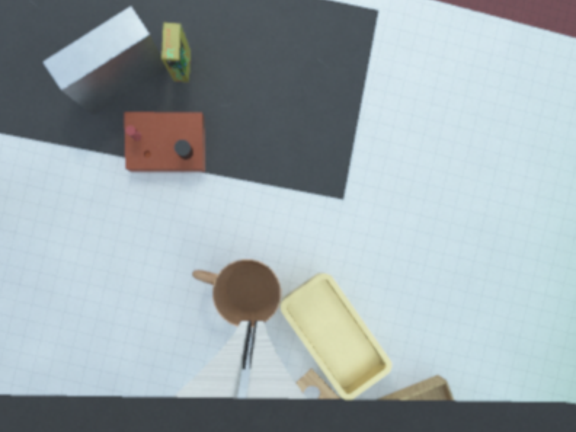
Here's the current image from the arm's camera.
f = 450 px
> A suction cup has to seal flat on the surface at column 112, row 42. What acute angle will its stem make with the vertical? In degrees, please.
0
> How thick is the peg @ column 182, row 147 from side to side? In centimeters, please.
2
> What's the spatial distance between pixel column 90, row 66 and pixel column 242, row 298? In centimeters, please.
32
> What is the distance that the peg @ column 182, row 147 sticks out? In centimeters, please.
2
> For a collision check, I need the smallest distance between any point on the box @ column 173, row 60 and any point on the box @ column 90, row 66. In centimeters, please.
1
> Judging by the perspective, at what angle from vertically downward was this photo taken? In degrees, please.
6
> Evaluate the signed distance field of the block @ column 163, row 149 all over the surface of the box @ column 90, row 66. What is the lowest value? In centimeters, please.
3
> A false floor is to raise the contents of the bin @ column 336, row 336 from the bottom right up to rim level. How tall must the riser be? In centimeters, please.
3
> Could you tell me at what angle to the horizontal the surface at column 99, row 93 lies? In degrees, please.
90
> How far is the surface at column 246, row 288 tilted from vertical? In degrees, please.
90
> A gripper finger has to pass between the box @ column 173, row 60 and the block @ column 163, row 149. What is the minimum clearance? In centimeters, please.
5
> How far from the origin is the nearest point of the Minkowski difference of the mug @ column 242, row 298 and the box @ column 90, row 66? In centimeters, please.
24
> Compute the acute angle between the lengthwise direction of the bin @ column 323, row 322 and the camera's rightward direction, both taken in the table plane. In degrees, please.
55
